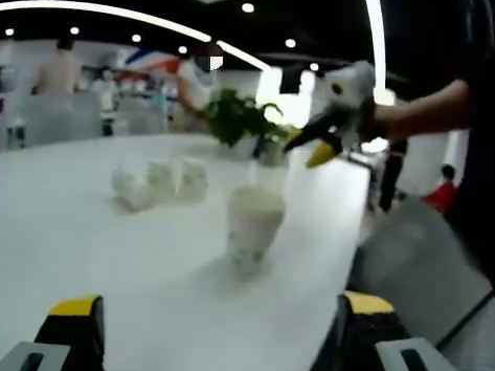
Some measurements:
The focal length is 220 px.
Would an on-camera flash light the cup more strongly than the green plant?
Yes
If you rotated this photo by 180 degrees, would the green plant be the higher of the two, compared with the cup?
No
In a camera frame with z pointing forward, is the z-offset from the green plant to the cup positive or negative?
Negative
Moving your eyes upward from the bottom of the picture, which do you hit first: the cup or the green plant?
The cup
